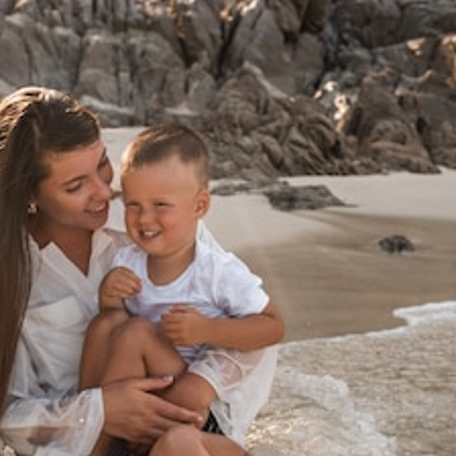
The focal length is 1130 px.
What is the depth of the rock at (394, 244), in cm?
757.0
